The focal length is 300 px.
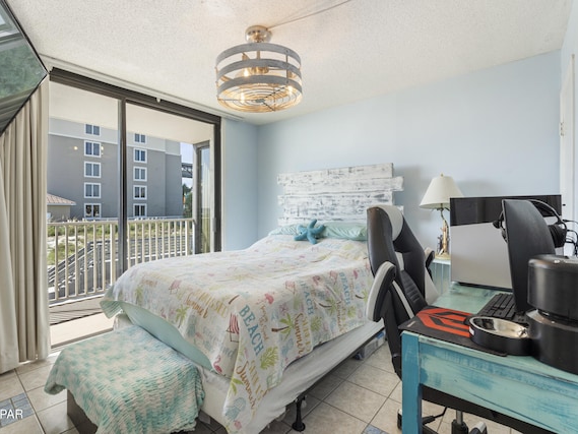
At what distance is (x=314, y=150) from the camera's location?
3949mm

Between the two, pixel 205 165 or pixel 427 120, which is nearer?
pixel 427 120

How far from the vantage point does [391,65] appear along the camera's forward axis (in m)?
2.70

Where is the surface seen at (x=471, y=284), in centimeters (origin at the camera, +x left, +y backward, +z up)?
(-94, -160, -35)

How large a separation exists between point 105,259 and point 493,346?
14.5ft

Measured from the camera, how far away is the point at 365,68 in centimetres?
275

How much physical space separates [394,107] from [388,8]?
149 centimetres

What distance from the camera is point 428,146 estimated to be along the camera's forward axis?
10.3 ft

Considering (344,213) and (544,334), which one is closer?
(544,334)

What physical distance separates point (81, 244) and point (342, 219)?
10.9ft

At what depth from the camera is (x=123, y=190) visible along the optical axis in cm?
309

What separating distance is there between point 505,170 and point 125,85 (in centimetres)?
367

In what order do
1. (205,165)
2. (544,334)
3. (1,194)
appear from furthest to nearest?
(205,165) > (1,194) > (544,334)

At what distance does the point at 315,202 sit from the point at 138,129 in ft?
8.24

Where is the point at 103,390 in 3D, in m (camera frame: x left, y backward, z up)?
(0.86, -1.35, -0.80)

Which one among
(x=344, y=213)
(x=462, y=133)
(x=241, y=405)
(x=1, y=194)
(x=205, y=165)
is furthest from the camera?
(x=205, y=165)

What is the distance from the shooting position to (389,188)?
3197mm

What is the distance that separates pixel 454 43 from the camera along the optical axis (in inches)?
93.3

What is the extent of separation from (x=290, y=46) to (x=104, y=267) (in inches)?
142

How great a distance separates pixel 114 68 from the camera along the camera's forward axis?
2.62m

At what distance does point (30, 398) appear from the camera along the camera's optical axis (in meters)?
1.88

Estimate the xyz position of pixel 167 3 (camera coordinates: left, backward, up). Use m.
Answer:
(0.76, -1.82, 1.32)

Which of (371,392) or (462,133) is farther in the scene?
(462,133)
